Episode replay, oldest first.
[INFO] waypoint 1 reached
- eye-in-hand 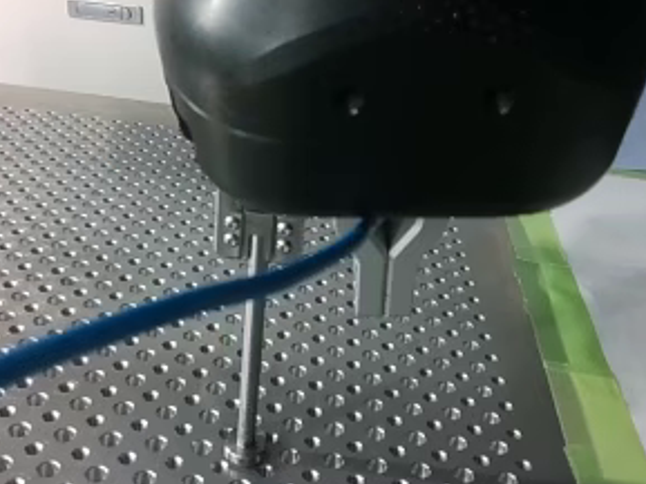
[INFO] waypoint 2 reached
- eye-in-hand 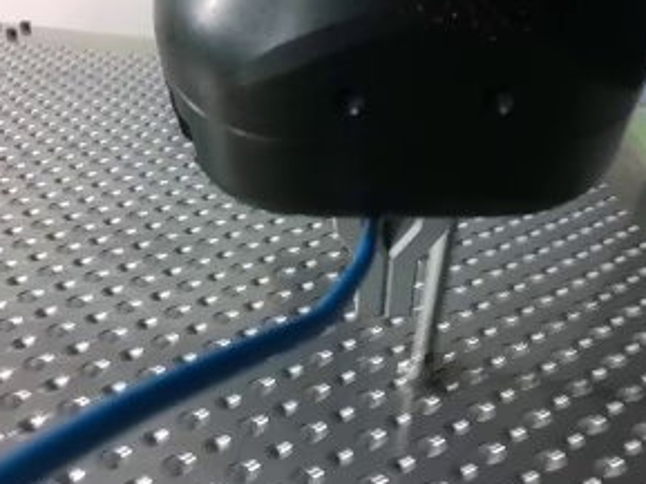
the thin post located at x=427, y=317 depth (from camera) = 24.6 cm
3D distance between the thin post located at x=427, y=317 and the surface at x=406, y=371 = 2.6 cm
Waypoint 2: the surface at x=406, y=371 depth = 25.9 cm
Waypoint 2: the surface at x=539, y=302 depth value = 31.4 cm
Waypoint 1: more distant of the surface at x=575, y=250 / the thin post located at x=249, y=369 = the surface at x=575, y=250
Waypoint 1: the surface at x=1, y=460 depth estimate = 28.8 cm
